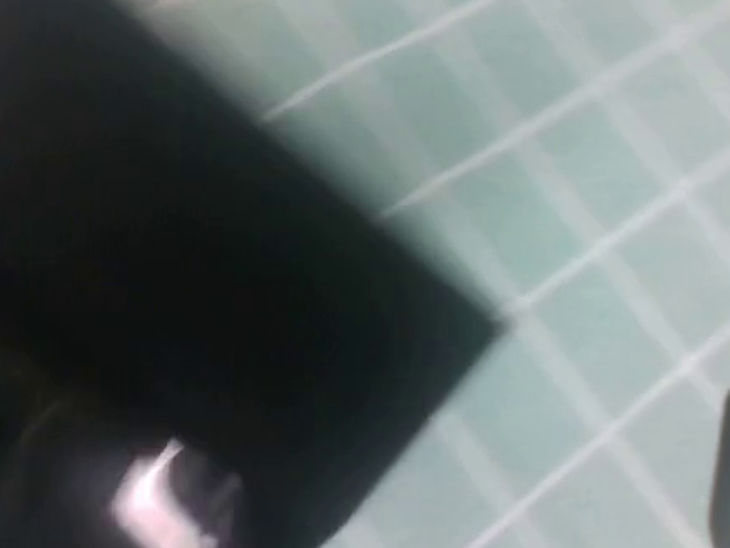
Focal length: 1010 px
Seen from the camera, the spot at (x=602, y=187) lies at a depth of 0.40m.
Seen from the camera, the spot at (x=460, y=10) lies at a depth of 0.41m.
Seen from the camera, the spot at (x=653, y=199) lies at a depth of 0.41m.
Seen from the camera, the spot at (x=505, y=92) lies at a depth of 0.41m.
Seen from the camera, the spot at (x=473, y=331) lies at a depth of 0.36m.
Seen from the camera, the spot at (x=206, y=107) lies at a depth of 0.36m.
